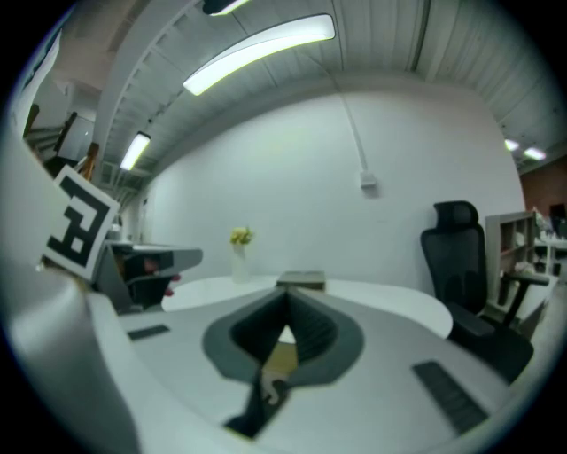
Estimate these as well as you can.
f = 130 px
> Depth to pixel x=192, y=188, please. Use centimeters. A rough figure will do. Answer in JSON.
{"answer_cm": 135}
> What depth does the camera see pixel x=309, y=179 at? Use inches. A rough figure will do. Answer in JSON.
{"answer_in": 35}
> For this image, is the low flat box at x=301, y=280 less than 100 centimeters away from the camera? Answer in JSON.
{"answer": true}
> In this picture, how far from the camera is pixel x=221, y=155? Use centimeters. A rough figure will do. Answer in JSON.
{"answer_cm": 123}
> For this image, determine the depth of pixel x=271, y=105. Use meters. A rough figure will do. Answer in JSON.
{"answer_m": 1.08}
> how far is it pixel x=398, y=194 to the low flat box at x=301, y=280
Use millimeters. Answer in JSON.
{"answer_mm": 773}
